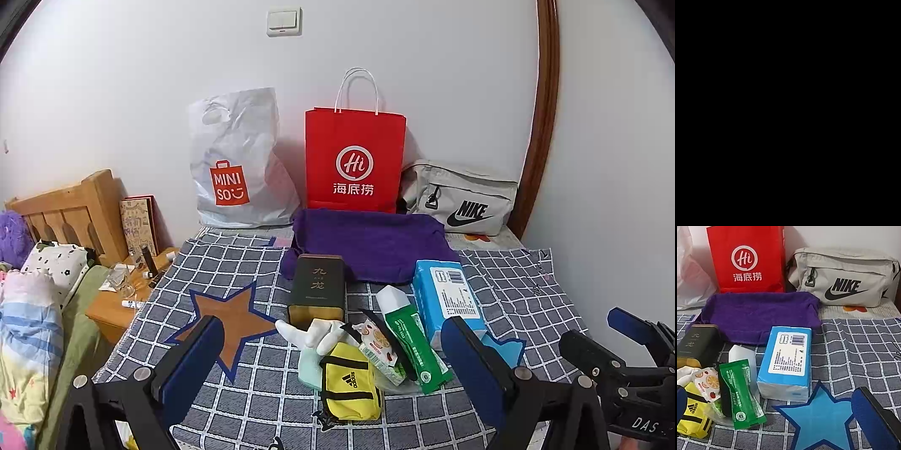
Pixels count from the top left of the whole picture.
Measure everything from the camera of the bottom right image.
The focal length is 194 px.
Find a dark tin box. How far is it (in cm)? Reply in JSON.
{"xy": [696, 349], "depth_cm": 39.2}
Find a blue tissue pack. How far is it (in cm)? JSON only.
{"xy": [787, 363], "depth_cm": 35.0}
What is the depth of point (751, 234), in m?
0.530
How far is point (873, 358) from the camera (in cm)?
39.9
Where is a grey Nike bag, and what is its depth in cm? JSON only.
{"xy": [844, 278], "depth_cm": 55.0}
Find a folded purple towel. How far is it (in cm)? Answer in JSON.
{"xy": [762, 314], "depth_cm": 58.5}
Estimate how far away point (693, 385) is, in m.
0.344
